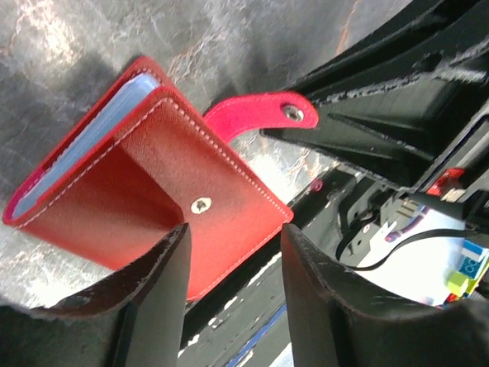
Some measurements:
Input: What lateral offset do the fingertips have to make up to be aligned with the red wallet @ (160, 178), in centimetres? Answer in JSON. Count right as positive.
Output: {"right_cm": -2.7}
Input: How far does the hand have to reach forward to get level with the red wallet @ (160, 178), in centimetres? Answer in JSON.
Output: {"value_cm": 0.6}
